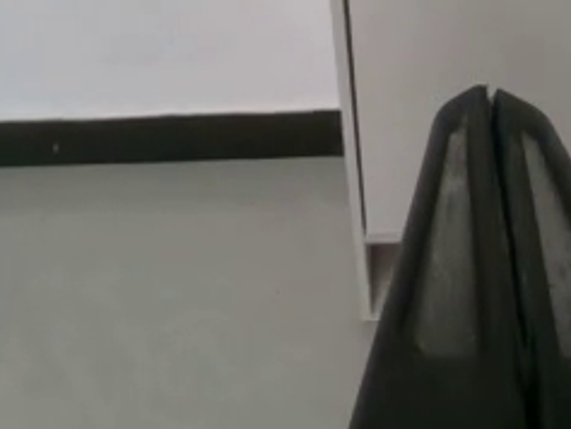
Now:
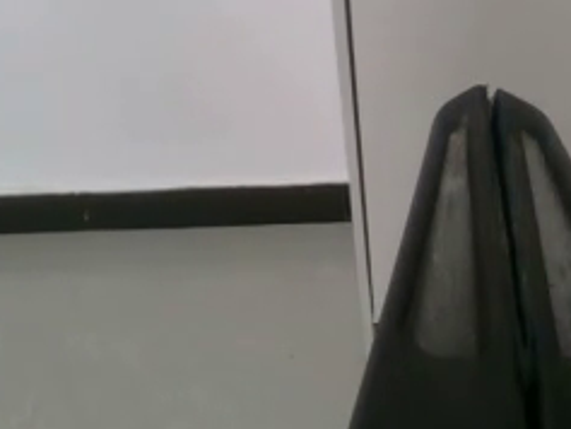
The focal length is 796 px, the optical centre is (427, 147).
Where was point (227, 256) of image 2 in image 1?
[208, 191]
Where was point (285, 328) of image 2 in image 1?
[271, 264]
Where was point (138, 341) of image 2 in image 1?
[109, 277]
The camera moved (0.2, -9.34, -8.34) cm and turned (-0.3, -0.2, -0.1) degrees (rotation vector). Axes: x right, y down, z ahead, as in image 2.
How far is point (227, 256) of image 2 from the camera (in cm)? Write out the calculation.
Same point in image 1: (208, 191)
Lens distortion: small
With the camera's turn undone = (208, 191) rotated by (0.3, 0.2, 0.1) degrees = (211, 186)
Parallax in y = 186 - 256 = -70 px
Pixels from centre = 186 - 147 = 39 px
Depth = (focal length * move down - pixels from centre * move ahead) / parallax = (796 * (-9.34) - 39 * (-8.34)) / (-70) = (-7434.64 - (-325.26)) / (-70) = -7109.38 / (-70) = 101.6 cm
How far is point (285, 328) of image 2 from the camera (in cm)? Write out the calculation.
Same point in image 1: (271, 264)
Lens distortion: small
With the camera's turn undone = (271, 264) rotated by (0.3, 0.2, 0.1) degrees = (274, 259)
Parallax in y = 259 - 328 = -69 px
Pixels from centre = 259 - 147 = 112 px
Depth = (focal length * move down - pixels from centre * move ahead) / parallax = (796 * (-9.34) - 112 * (-8.34)) / (-69) = (-7434.64 - (-934.08)) / (-69) = -6500.56 / (-69) = 94.2 cm
